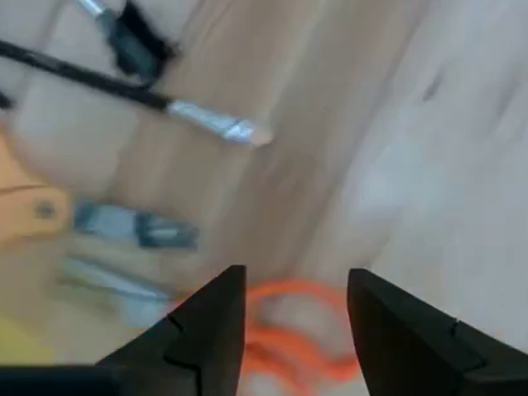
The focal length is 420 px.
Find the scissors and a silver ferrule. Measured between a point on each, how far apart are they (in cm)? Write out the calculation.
Scissors: at (30, 209), depth ≈ 16.1 cm
Silver ferrule: at (231, 127), depth ≈ 16.2 cm
Difference in the image plane ≈ 8.4 cm
Depth difference = 16.2 − 16.1 = 0.1 cm
Distance = √(difference in the image plane² + depth difference²) = √(8.4² + 0.1²) = 8.4 cm
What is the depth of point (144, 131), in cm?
16.2
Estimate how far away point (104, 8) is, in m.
0.158
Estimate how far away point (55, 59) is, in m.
0.159
